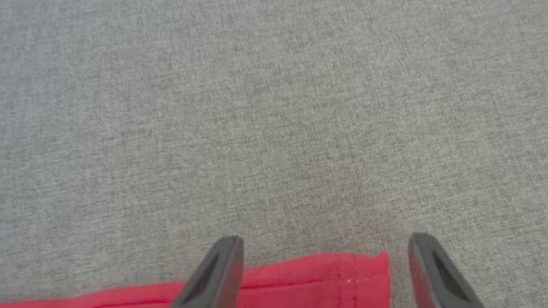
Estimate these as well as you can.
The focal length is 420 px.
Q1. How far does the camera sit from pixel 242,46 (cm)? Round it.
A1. I'd estimate 18 cm.

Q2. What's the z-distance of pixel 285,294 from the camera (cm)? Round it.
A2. Pixel 285,294 sits about 13 cm away.

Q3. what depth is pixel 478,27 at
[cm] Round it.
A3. Close to 17 cm.

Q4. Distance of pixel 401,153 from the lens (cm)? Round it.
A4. It's about 15 cm away.

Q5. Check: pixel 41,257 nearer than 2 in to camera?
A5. No.

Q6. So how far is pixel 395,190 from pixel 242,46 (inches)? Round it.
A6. About 3 in apart.

